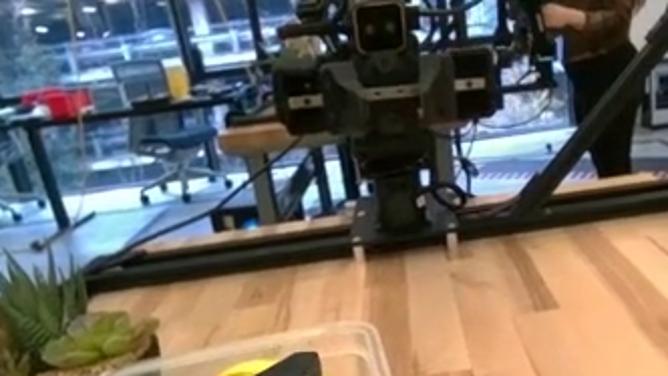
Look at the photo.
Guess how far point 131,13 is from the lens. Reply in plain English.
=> Along the camera's viewing axis, point 131,13 is 4.32 m out.
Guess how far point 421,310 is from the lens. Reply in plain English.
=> Along the camera's viewing axis, point 421,310 is 0.58 m out.
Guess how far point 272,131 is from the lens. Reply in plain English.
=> Along the camera's viewing axis, point 272,131 is 2.13 m out.
